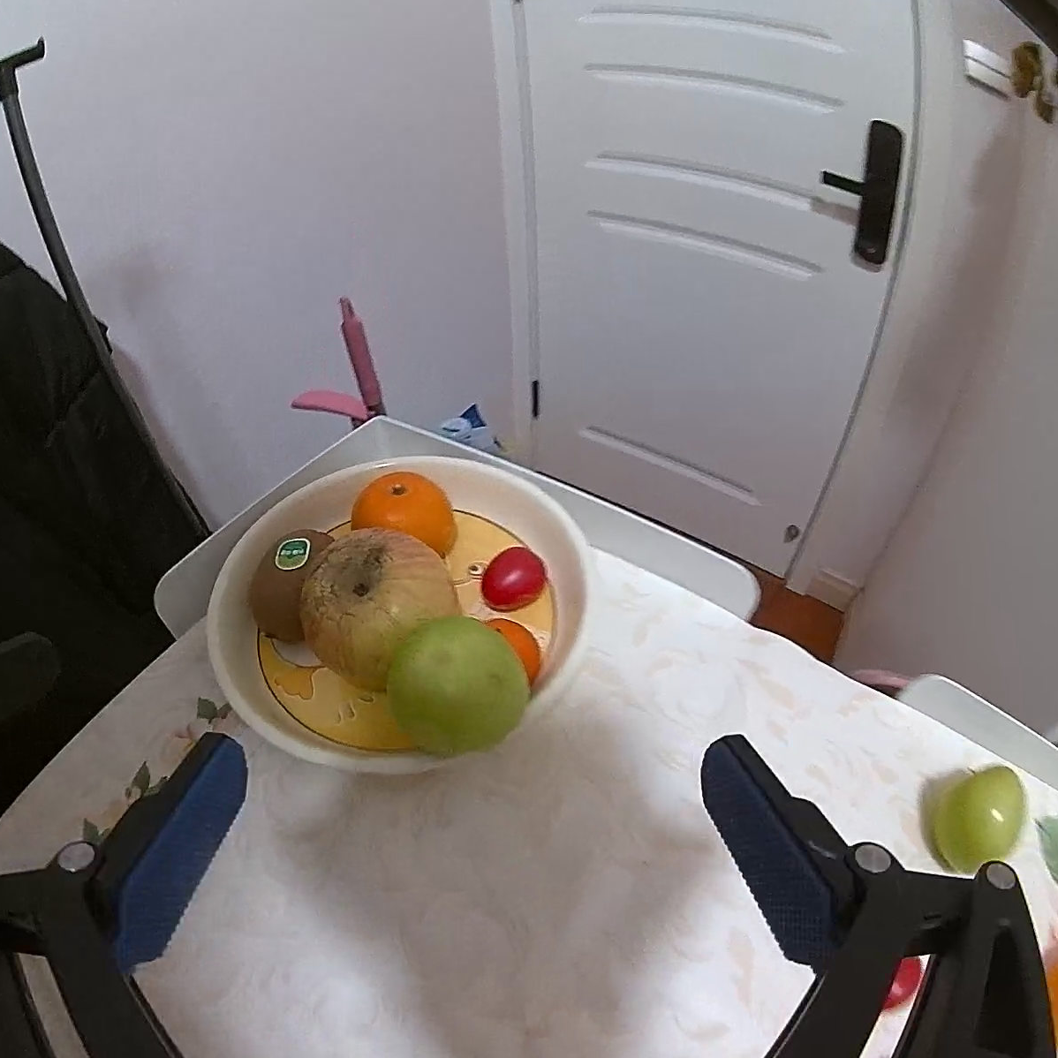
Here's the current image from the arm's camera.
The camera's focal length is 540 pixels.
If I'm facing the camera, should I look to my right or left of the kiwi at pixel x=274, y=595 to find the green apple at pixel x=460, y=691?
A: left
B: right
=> A
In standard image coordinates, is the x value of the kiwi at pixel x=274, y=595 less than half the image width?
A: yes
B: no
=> A
